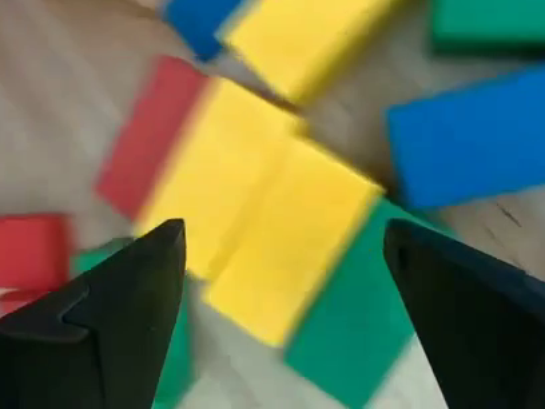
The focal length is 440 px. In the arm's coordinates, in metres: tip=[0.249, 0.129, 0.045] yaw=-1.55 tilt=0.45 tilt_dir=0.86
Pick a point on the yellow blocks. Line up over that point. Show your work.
Yellow blocks: at (255, 217)
Where the gripper would land: (319, 228)
Offset right in the picture ≈ -0.019 m
Offset up in the picture ≈ 0.002 m
Picture right, in the arm's axes = (cos(yaw), sin(yaw)) = (cos(-1.55), sin(-1.55)) = (0.021, -1.000)
Picture up, in the arm's axes = (-sin(yaw), cos(yaw)) = (1.000, 0.021)
Move = offset right * picture right + offset up * picture up = -0.019 * (0.021, -1.000) + 0.002 * (1.000, 0.021) = (0.002, 0.019) m
Goal = tip + move = (0.249, 0.129) + (0.002, 0.019) = (0.251, 0.148) m
Length of the move = sqrt(0.002^2 + 0.019^2) = 0.019 m
Lined up before moving (within 0.02 m)? 0.019 < 0.02, so yes
